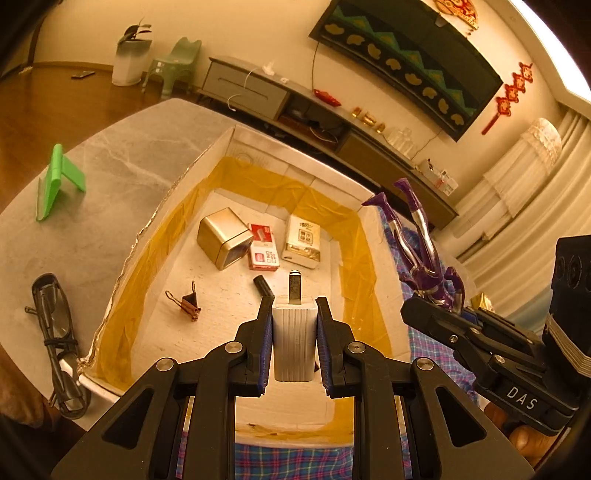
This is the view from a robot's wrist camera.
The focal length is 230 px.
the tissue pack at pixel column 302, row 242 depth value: 0.328 m.
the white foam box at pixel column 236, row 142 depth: 0.277 m.
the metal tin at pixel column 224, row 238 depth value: 0.244 m.
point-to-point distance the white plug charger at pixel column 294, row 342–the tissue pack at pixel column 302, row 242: 0.231 m.
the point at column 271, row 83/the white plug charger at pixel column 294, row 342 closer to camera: The white plug charger at pixel column 294, row 342.
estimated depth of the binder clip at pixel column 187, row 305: 0.203 m.
